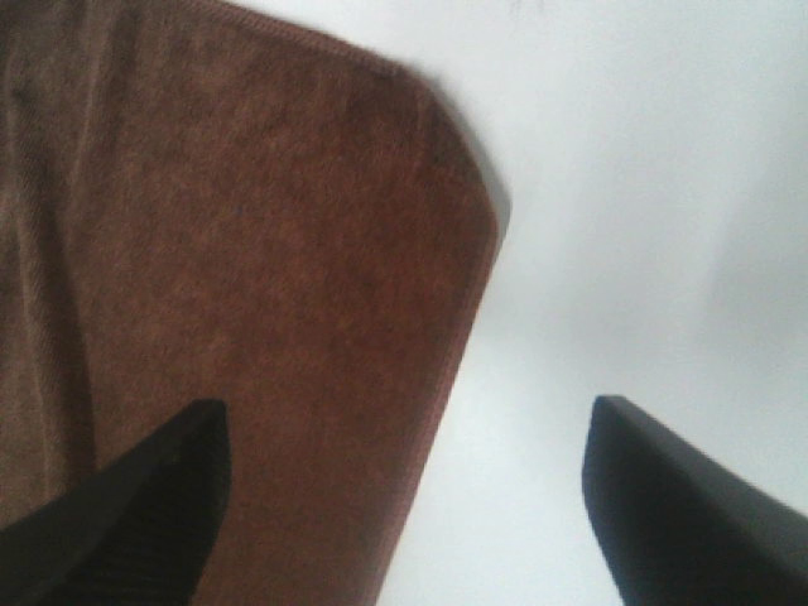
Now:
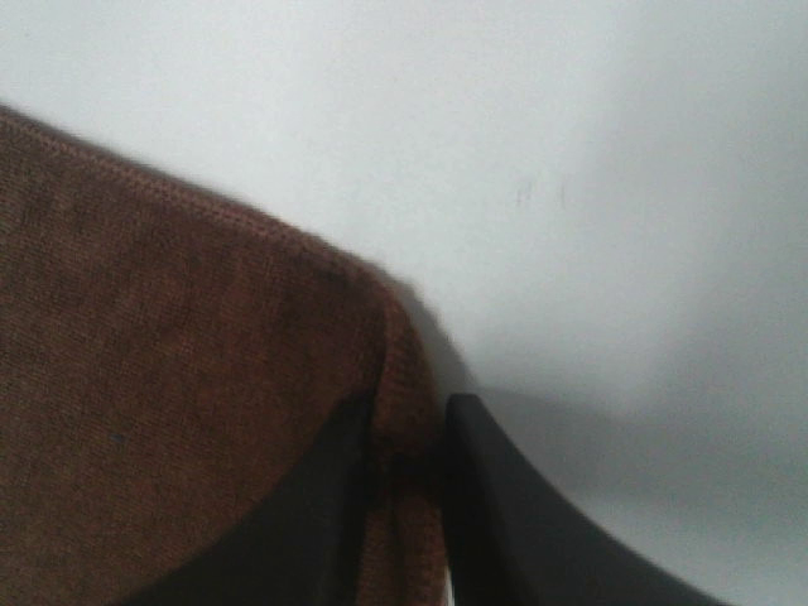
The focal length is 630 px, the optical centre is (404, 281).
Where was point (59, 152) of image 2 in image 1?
[196, 3]
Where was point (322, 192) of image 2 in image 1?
[374, 19]
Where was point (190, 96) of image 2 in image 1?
out of view
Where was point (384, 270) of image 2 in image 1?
[416, 73]
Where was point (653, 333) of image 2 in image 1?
[594, 101]
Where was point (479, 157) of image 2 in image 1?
out of view
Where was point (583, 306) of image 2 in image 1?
[549, 86]
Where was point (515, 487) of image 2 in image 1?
on the gripper
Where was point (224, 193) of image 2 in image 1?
[307, 26]
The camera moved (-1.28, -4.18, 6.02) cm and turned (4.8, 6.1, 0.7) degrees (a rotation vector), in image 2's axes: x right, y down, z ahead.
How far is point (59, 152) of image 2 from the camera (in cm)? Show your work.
Match in image 1: (196, 3)
Lens distortion: small
Corrected for the turn = (196, 3) rotated by (-4.8, -6.1, -0.7) degrees = (124, 57)
Parallax in y = 57 - 152 = -95 px
Pixels from centre = 57 - 281 = -224 px
Depth = (focal length × move down - pixels from centre × move ahead) / parallax = (630 × (-4.18) - (-224) × 6.02) / (-95) = (-2633.4 - (-1348.48)) / (-95) = -1284.92 / (-95) = 13.5 cm
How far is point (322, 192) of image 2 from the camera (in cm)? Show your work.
Match in image 1: (374, 19)
Lens distortion: small
Corrected for the turn = (374, 19) rotated by (-4.8, -6.1, -0.7) degrees = (305, 77)
Parallax in y = 77 - 192 = -115 px
Pixels from centre = 77 - 281 = -204 px
Depth = (focal length × move down - pixels from centre × move ahead) / parallax = (630 × (-4.18) - (-204) × 6.02) / (-115) = (-2633.4 - (-1228.08)) / (-115) = -1405.32 / (-115) = 12.2 cm
